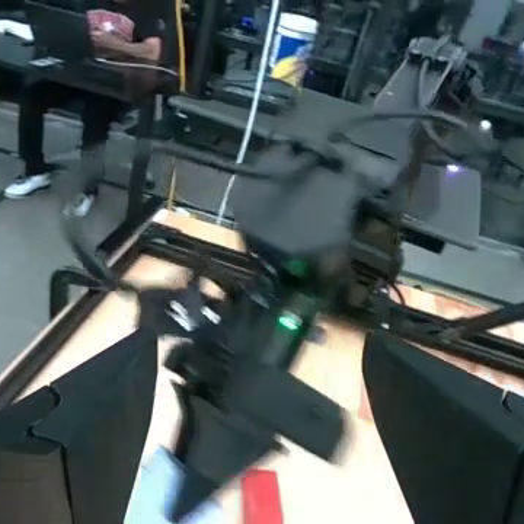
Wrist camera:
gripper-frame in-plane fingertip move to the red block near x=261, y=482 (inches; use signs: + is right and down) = [+1.4, +12.6]
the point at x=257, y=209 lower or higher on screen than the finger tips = higher
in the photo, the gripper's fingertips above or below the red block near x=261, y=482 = above
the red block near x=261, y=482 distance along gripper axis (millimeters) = 284
